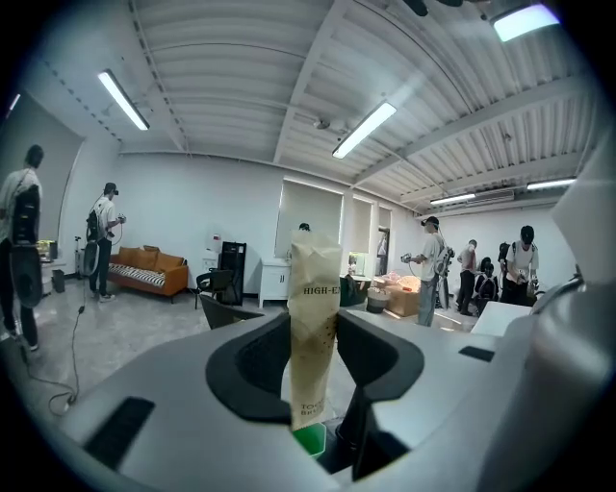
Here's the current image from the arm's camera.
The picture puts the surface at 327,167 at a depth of 2.9 m.
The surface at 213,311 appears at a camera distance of 0.9 m.
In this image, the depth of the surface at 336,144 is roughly 2.2 m.
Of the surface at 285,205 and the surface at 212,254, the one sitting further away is the surface at 285,205.
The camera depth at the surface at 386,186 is 3.4 m.
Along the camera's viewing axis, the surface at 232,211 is 2.5 m out.
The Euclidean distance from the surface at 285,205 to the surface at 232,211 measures 1.0 m.
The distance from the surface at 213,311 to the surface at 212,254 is 1.5 m.
